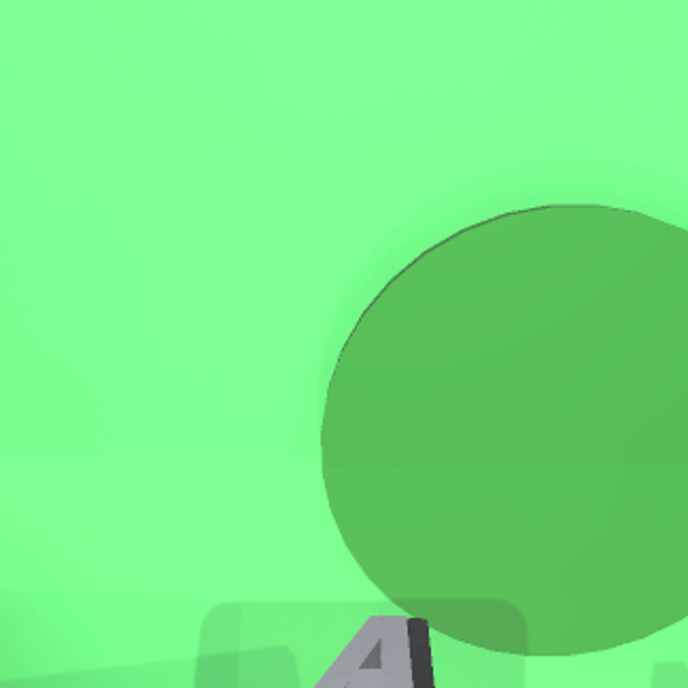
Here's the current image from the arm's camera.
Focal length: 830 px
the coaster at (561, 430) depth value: 157 mm
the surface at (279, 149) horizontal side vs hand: left
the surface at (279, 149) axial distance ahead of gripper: 78 mm
